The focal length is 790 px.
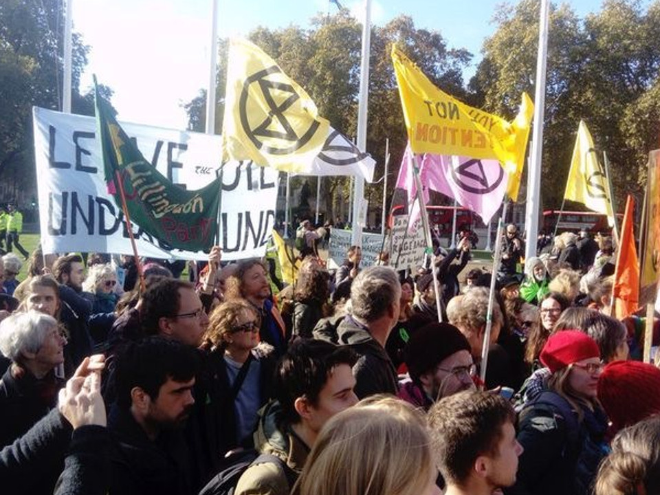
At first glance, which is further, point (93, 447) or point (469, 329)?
point (469, 329)

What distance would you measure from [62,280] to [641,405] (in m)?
5.06

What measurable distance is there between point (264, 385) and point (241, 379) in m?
0.12

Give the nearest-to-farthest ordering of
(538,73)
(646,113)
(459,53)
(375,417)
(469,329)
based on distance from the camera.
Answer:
(375,417) < (469,329) < (538,73) < (646,113) < (459,53)

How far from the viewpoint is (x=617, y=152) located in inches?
1268

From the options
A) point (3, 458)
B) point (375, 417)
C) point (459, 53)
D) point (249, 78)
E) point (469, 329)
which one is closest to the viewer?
point (375, 417)

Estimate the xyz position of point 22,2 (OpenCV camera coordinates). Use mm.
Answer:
(-17320, -13798, 44242)

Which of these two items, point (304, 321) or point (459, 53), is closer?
point (304, 321)

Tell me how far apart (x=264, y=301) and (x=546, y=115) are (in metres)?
28.1

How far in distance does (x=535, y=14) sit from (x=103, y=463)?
3149 cm

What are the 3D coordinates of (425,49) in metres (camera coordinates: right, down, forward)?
(4.50, -9.34, 37.54)

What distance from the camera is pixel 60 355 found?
3.56m

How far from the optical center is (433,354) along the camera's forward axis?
3.73 m

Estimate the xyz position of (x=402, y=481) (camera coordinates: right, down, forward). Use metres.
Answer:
(0.18, 0.58, 1.98)

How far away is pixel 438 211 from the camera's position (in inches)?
1792

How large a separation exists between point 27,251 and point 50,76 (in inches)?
759

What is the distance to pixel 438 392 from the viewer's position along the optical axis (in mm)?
3660

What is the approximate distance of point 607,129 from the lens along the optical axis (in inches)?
1221

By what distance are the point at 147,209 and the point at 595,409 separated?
383 cm

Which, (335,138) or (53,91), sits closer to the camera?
(335,138)

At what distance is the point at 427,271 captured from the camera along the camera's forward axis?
942cm

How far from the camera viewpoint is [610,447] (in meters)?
3.23

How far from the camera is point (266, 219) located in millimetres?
7434
